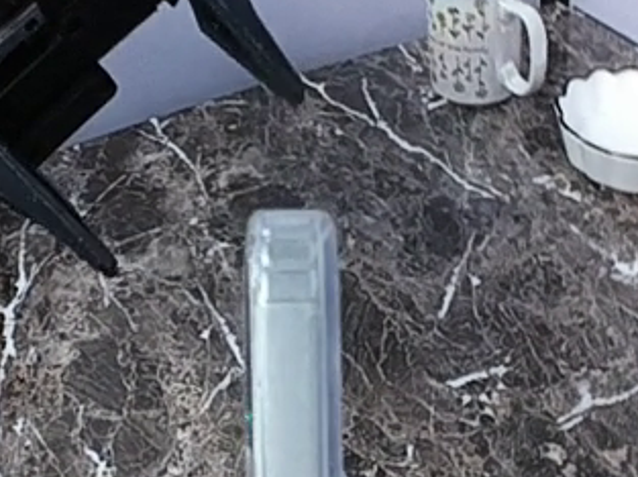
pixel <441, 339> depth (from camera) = 17.4 in.
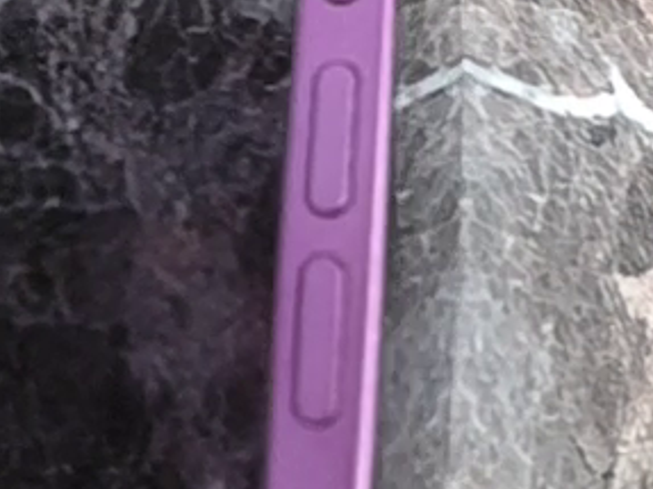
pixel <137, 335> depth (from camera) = 4.0 in.
